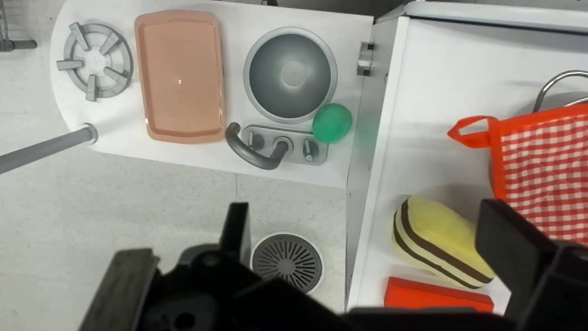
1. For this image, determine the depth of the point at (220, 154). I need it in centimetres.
The camera is 79.3 cm from the point at (220, 154).
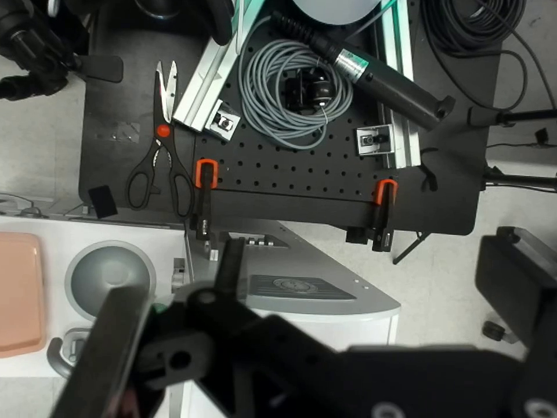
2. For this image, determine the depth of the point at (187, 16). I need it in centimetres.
The camera is 54.2 cm from the point at (187, 16).
